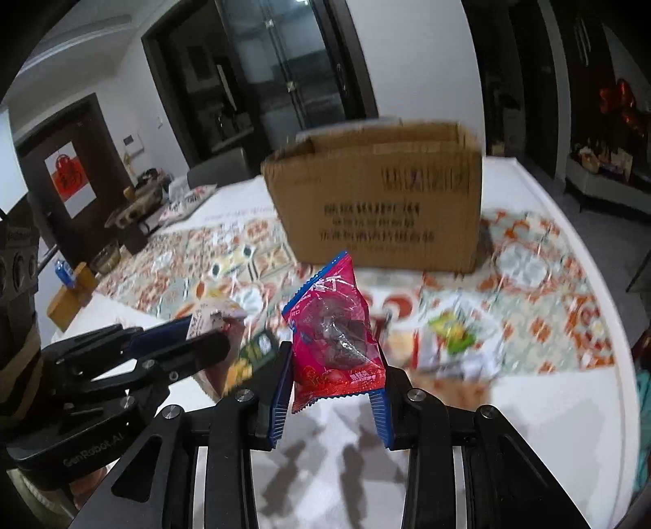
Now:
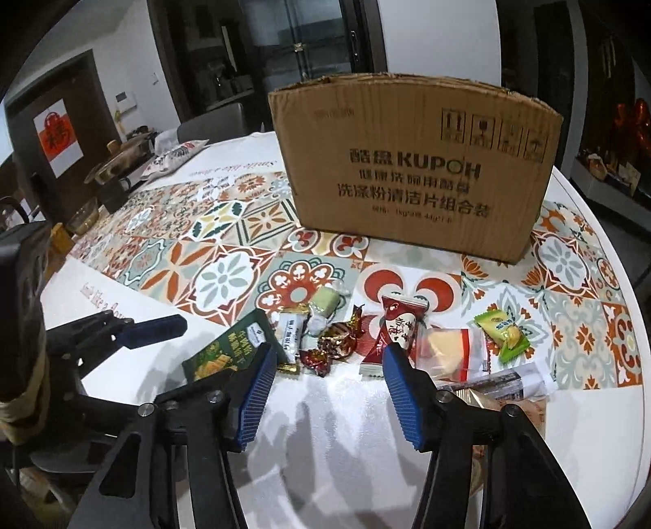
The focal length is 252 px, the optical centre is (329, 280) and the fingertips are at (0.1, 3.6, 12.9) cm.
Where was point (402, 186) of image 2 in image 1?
[364, 228]
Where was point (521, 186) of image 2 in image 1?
[455, 214]
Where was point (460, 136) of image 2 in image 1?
[398, 186]
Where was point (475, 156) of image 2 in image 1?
[412, 198]
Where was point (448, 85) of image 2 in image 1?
[382, 152]
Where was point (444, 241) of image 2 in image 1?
[406, 264]
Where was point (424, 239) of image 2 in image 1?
[390, 263]
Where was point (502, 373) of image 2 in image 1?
[446, 362]
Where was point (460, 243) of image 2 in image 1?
[419, 264]
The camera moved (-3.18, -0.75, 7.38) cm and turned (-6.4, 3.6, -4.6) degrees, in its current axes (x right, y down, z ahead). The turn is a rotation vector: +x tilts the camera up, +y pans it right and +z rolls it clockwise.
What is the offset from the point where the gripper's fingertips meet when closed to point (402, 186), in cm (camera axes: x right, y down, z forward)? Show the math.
Same point in image 1: (364, 228)
Lens distortion: too large to triangulate
Depth ~ 18.7 cm
Right of the camera ~ 5.9 cm
Down from the camera ~ -7.6 cm
Offset = (right, down, depth) - fingertips = (5.9, -7.6, 18.7) - (0.1, 3.6, 12.9) = (5.8, -11.2, 5.8) cm
Between the fingers? no
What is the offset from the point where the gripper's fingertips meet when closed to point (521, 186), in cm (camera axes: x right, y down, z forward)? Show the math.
Same point in image 1: (455, 214)
Lens distortion: too large to triangulate
Depth ~ 13.8 cm
Right of the camera ~ 14.5 cm
Down from the camera ~ -7.1 cm
Offset = (right, down, depth) - fingertips = (14.5, -7.1, 13.8) - (0.1, 3.6, 12.9) = (14.4, -10.7, 0.9) cm
Between the fingers? no
